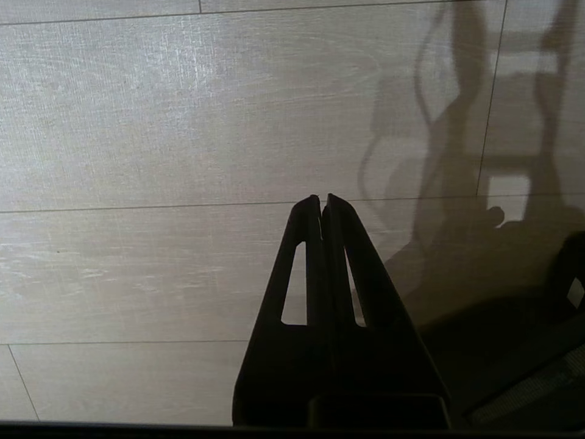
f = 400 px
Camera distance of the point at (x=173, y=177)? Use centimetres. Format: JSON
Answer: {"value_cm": 44.2}
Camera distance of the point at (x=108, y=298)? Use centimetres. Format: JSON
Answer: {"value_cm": 50.9}
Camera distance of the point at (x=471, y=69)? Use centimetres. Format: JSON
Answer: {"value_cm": 39.4}
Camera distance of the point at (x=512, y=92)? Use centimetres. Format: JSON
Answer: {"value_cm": 40.2}
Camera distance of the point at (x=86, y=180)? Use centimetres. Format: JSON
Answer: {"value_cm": 44.5}
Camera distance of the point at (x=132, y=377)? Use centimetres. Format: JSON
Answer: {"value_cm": 56.5}
